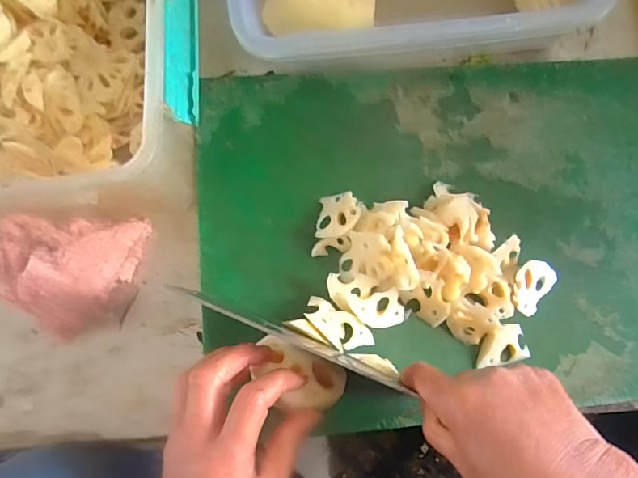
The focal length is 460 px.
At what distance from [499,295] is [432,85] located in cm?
20.5

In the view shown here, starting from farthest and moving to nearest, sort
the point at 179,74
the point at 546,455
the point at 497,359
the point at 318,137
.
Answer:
the point at 318,137 → the point at 179,74 → the point at 497,359 → the point at 546,455

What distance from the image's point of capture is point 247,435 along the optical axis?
0.280 metres

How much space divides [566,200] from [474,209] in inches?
3.74

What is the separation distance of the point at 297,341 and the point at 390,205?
0.434 feet

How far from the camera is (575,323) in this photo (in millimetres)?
357

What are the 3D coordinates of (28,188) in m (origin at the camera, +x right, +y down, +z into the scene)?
(-0.185, -0.029, 0.349)

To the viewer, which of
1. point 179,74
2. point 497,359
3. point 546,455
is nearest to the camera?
point 546,455

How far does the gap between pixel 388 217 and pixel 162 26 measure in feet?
0.708

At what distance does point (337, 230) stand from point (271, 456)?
18.3cm

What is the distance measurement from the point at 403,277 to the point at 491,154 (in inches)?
5.73

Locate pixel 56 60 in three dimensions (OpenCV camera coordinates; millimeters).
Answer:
(-205, -140, 440)

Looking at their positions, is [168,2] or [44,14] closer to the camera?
[168,2]

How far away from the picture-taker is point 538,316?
360 millimetres

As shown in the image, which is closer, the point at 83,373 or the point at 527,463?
the point at 527,463

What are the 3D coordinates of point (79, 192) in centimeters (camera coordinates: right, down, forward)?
(-15.8, -2.8, 35.6)

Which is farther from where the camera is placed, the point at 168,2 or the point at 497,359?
the point at 168,2

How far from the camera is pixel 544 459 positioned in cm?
21.4

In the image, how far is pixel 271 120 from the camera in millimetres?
442

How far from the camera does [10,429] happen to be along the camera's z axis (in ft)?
1.348

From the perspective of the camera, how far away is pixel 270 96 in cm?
44.9

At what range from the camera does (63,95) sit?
0.423 metres

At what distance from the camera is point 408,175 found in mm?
415
